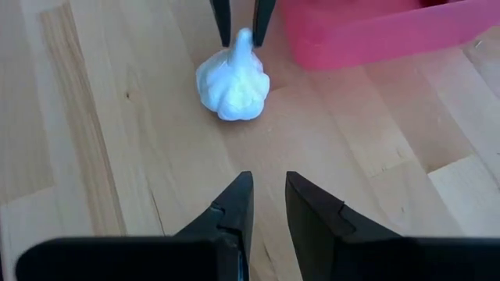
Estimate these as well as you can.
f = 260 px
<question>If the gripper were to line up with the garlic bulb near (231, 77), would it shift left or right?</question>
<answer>left</answer>
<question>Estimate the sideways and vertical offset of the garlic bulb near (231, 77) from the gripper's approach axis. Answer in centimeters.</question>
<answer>Go 2.3 centimeters left and 3.4 centimeters up.</answer>
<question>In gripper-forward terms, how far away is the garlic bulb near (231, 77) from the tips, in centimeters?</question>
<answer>8.7 centimeters ahead.</answer>
